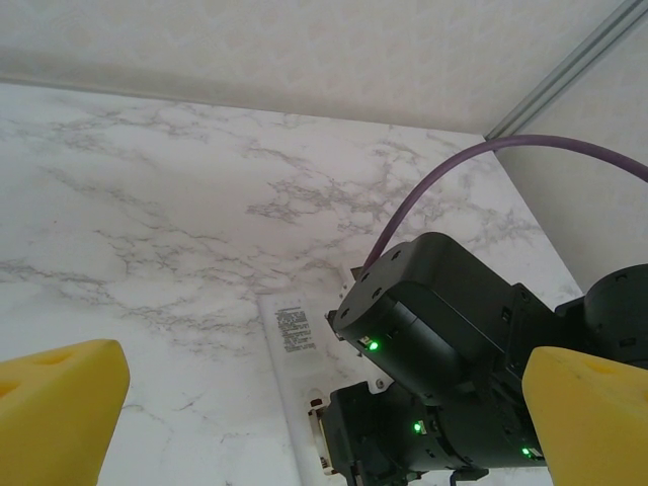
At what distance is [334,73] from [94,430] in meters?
0.559

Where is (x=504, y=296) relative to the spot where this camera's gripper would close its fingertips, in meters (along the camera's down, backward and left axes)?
(-0.005, -0.084, -0.082)

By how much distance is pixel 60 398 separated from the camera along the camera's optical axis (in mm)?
73

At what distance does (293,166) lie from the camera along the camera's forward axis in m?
0.522

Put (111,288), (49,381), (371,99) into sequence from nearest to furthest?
(49,381)
(111,288)
(371,99)

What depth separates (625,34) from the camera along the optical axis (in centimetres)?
64.7

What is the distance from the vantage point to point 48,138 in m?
0.393

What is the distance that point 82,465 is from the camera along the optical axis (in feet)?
0.262

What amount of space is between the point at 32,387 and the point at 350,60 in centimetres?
56.5

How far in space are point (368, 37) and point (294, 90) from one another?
123mm

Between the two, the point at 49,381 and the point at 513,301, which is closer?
the point at 49,381

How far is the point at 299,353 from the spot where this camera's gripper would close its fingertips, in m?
0.284

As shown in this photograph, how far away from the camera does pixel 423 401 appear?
19.5 cm

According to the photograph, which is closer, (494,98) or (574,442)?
(574,442)

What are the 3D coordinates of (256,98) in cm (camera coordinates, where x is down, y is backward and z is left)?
(-20.2, -55.9, 9.3)

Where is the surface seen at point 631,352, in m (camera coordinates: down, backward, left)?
(0.039, -0.138, -0.108)

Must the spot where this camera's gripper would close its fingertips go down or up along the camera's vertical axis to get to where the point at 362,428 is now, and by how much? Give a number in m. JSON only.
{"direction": "down", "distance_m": 0.089}

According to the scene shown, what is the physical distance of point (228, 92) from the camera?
1.750 ft

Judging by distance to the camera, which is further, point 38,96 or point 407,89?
point 407,89

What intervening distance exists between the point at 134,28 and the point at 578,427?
0.501 m

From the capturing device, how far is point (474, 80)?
0.677m

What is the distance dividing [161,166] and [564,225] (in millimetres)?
714

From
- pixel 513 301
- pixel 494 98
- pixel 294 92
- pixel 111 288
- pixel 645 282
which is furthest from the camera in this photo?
pixel 494 98

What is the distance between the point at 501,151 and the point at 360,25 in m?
0.492

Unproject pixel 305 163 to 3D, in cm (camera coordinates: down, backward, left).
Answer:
(-10.5, -53.7, 2.4)

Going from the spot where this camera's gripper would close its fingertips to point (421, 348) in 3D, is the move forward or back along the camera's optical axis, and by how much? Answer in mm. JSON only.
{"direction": "forward", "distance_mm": 79}

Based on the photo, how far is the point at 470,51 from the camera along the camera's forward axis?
0.608 meters
